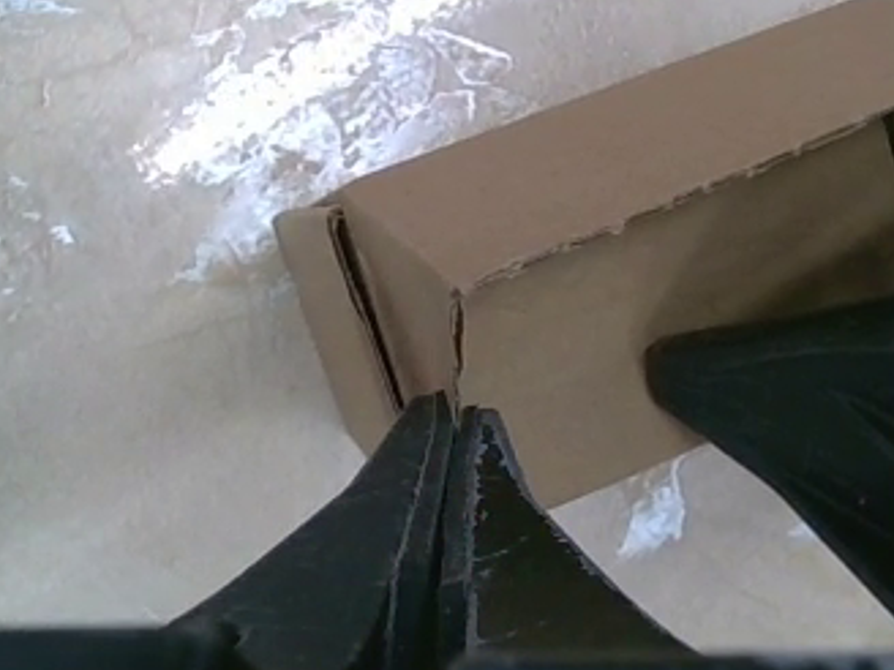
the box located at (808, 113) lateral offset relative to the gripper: 5.3 centimeters to the right.
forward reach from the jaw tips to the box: 4.2 centimeters.
